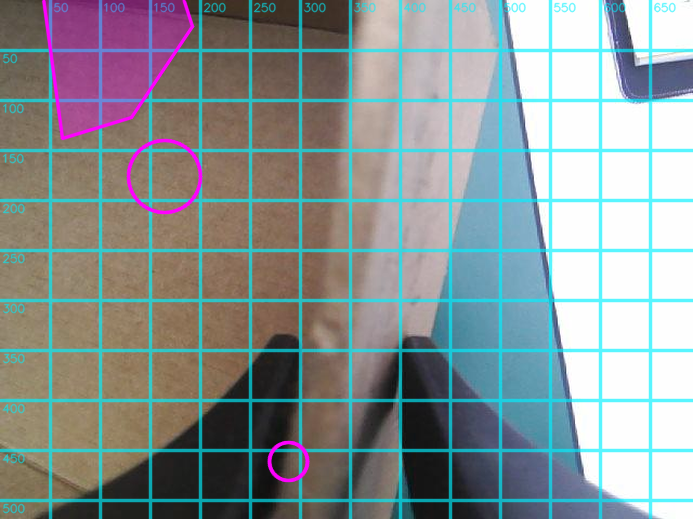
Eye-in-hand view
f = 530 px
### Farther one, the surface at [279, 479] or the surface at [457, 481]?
the surface at [279, 479]

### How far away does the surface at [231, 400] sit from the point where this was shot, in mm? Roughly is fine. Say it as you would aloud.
eighty-nine millimetres

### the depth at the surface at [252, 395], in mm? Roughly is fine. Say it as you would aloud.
ninety-one millimetres

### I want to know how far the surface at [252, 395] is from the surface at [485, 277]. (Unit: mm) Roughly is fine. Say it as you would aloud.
one hundred ninety-nine millimetres

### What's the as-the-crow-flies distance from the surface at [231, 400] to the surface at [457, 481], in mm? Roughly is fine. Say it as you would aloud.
thirty-nine millimetres

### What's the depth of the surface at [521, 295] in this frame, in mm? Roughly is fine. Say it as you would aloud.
two hundred sixty-eight millimetres

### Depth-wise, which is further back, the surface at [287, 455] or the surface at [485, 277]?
the surface at [485, 277]

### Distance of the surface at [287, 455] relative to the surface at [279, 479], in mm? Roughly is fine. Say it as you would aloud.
five millimetres

